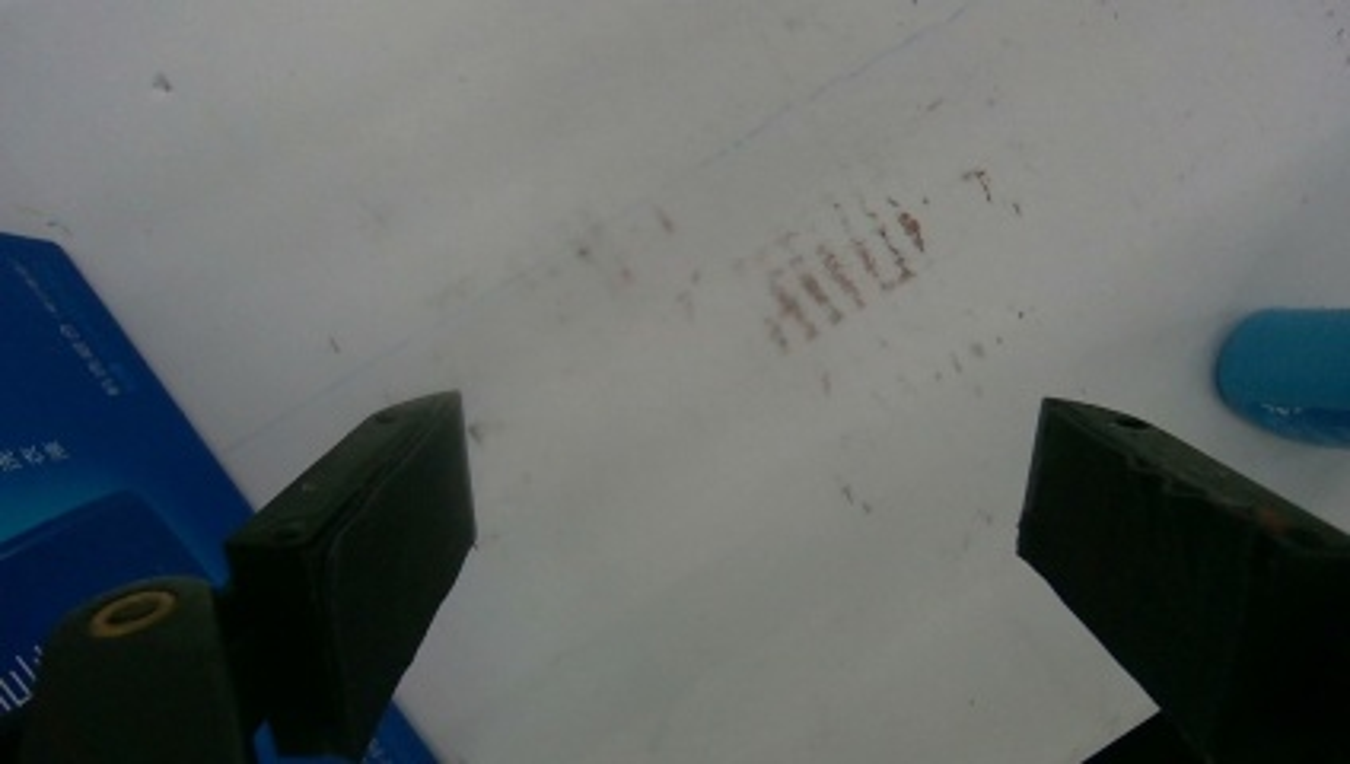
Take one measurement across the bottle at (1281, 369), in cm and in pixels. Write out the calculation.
Physical span ≈ 4.9 cm
Endpoints: (1281, 310), (1281, 434)
Span in pixels = 434 − 310 = 124 px
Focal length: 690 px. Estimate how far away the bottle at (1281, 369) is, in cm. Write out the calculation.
Distance = focal length × physical span / span in pixels = 690 × 4.9 / 124 = 27.3 cm
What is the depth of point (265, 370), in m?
0.241
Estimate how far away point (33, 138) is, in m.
0.227
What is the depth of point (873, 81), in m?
0.258
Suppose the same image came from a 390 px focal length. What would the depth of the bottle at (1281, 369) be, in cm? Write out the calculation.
Distance = focal length × physical span / span in pixels = 390 × 4.9 / 124 = 15.4 cm
